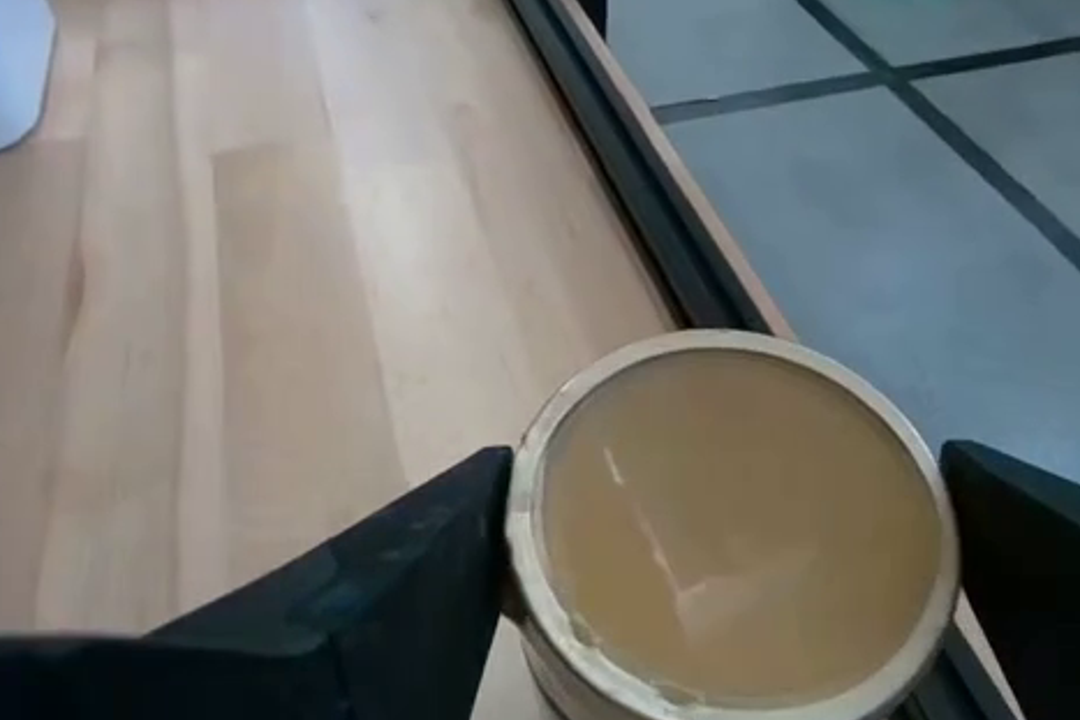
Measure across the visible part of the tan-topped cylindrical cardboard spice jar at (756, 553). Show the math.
Real size ≈ 5.5 cm
Edges: (509, 553), (958, 553)
Size in the image = 958 - 509 = 449 px
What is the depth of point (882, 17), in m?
2.18
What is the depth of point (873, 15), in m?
2.19
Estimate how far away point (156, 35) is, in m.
0.36
